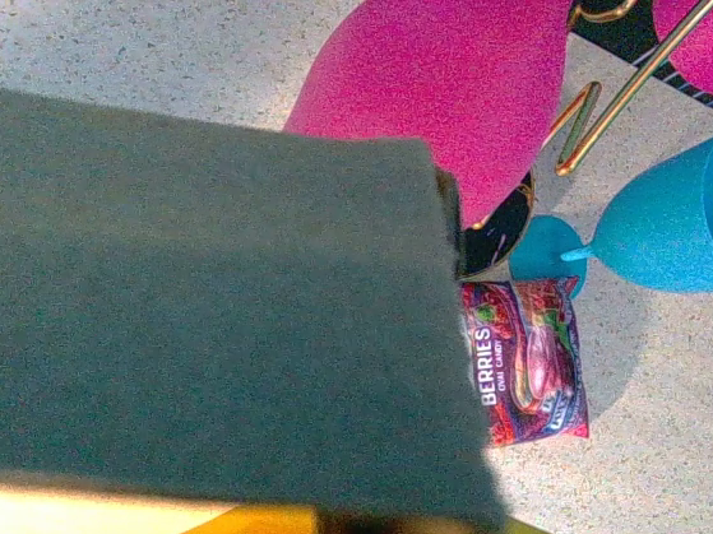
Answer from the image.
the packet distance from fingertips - 11 inches
